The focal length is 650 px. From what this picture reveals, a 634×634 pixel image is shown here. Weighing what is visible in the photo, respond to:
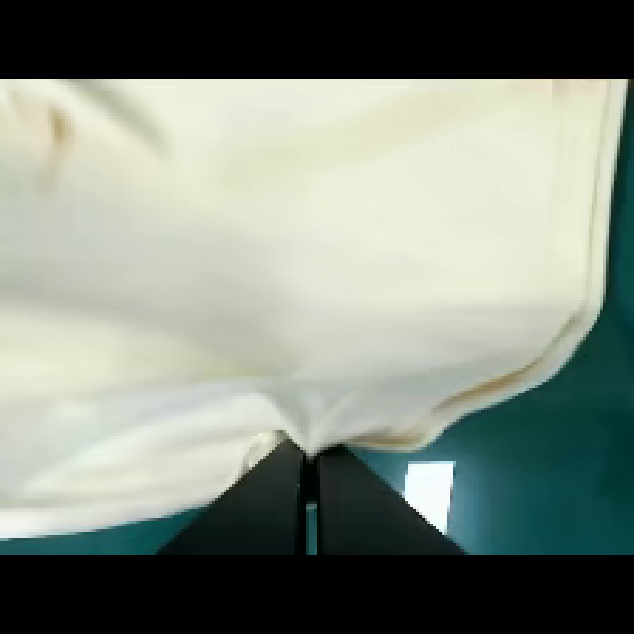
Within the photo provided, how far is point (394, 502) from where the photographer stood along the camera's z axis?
0.121m

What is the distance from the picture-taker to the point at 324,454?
14.7cm

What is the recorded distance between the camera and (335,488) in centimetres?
12.9

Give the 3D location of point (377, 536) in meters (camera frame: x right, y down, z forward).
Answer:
(0.017, 0.030, 0.107)

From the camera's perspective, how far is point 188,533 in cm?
11.0

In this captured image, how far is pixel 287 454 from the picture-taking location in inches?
5.79

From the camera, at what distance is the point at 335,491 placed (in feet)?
0.418

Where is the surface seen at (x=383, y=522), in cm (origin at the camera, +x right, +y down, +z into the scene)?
(1.9, 2.9, 11.2)

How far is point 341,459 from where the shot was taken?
143 mm

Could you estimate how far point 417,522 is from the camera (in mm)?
113

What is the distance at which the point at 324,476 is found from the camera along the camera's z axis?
136 mm
